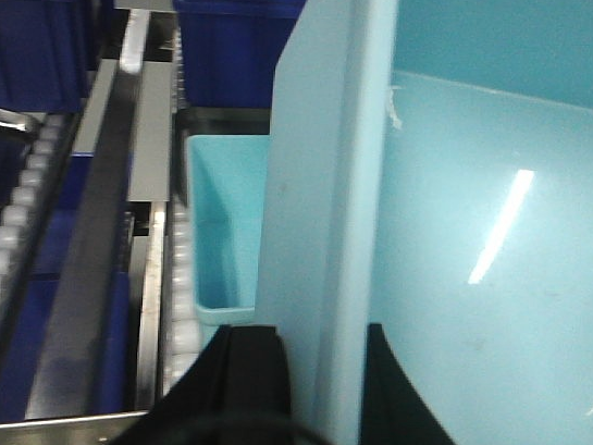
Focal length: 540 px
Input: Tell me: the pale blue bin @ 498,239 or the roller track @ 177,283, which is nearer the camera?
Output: pale blue bin
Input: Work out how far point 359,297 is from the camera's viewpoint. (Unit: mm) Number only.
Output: 96
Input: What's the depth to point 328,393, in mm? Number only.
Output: 89
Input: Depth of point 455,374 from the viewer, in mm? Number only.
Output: 185
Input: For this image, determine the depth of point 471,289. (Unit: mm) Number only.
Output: 196
